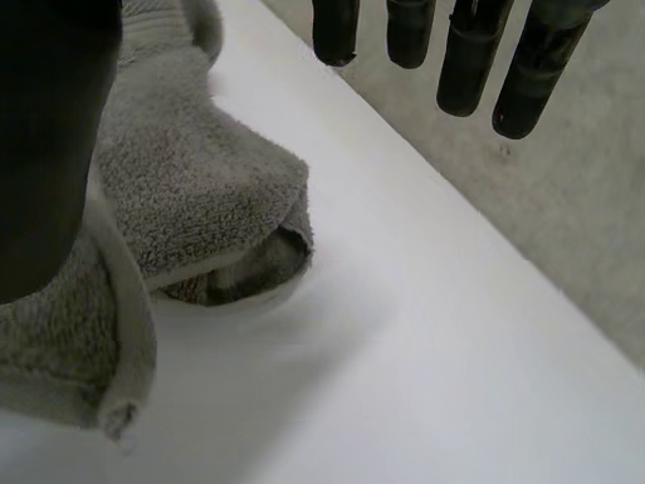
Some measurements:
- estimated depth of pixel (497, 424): 44.1 cm.
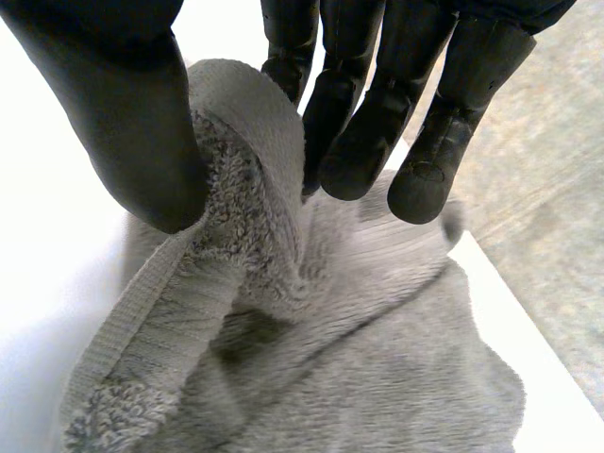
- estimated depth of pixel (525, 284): 58.6 cm.
